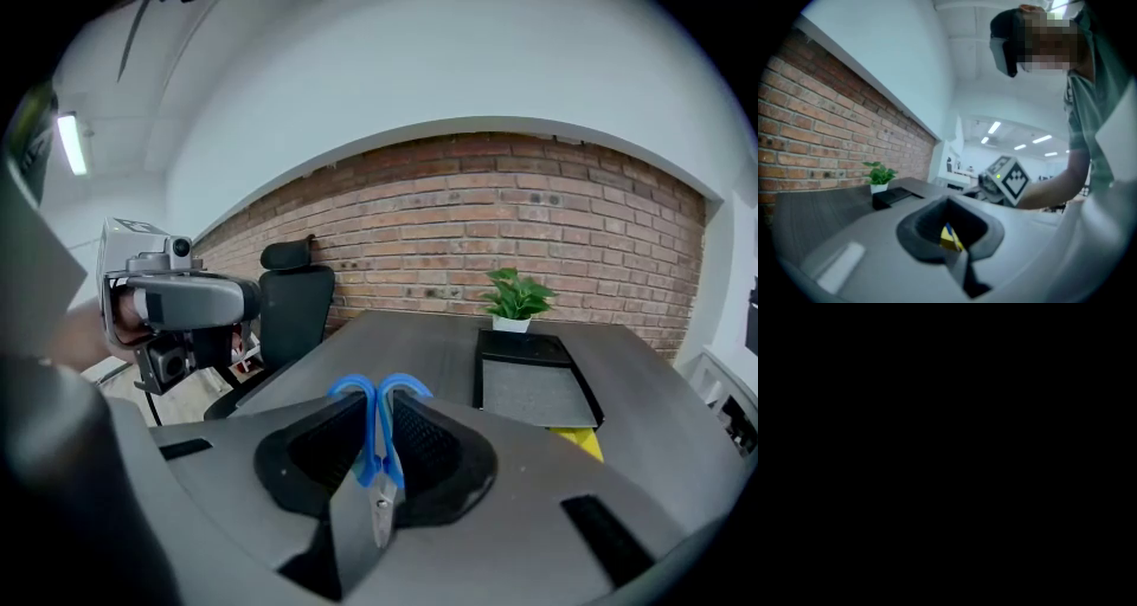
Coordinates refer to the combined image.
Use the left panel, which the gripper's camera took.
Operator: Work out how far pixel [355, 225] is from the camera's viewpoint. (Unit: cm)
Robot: Along the camera's viewing axis, pixel [355, 225] is 72.9 cm out.
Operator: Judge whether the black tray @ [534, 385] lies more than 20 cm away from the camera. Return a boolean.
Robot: true
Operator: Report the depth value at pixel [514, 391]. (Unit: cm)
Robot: From the lens, pixel [514, 391] is about 23.6 cm away.
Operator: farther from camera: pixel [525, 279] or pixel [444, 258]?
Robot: Of pixel [525, 279] and pixel [444, 258], the one with the larger depth is pixel [444, 258].
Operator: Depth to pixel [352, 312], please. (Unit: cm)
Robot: The camera is separated from pixel [352, 312] by 88.7 cm.
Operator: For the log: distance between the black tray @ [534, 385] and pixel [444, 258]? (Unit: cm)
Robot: As the crow flies, the black tray @ [534, 385] to pixel [444, 258] is 50.4 cm.
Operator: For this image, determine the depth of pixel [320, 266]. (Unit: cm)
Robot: Measured from the camera, pixel [320, 266] is 77.5 cm away.
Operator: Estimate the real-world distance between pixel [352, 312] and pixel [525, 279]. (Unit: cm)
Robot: The real-world distance between pixel [352, 312] and pixel [525, 279] is approximately 72.4 cm.
